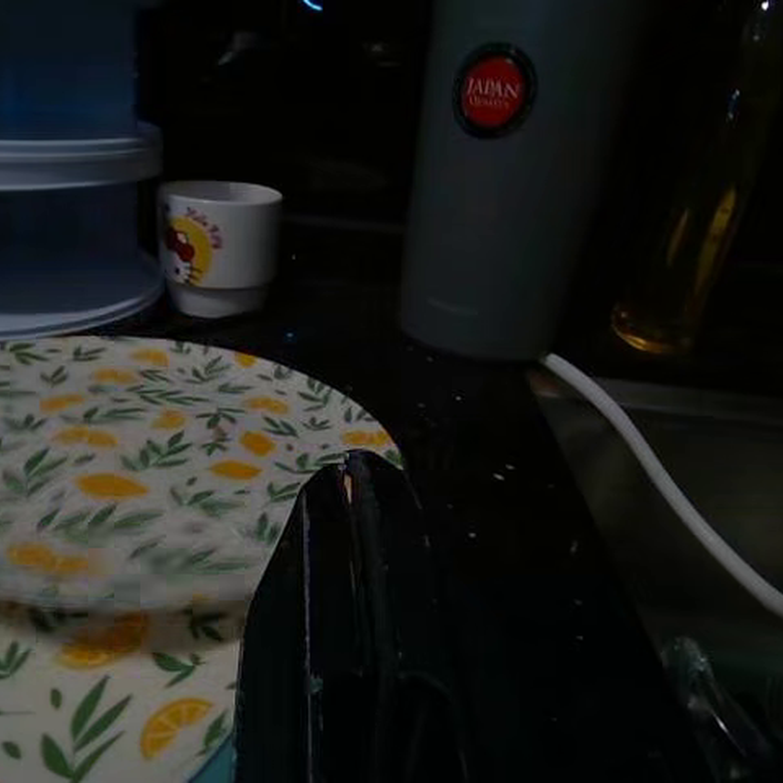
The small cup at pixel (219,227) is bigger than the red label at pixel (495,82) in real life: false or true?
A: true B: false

A

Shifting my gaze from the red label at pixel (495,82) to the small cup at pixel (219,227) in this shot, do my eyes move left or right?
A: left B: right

A

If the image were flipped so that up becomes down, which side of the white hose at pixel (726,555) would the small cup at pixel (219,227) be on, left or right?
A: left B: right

A

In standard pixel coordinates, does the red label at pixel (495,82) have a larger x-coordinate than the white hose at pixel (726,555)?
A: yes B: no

B

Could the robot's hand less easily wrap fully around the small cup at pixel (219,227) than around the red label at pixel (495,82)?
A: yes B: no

A

